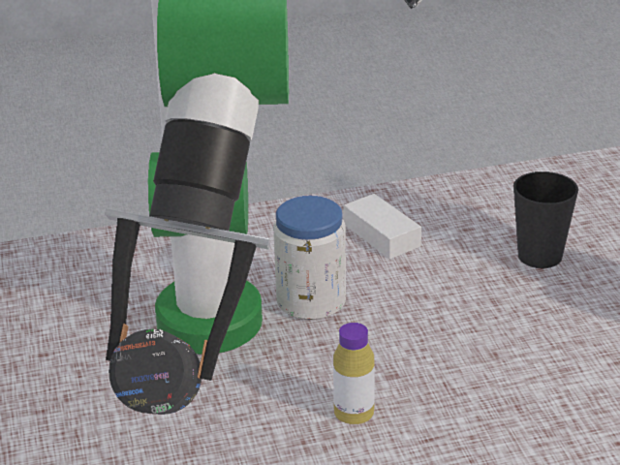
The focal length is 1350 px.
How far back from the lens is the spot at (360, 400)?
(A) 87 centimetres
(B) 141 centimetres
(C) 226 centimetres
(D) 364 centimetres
(B) 141 centimetres
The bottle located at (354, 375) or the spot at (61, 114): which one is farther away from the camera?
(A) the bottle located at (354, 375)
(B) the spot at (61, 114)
(B) the spot at (61, 114)
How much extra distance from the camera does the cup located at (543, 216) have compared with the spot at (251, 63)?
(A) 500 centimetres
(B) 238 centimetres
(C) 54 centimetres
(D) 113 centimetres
(C) 54 centimetres
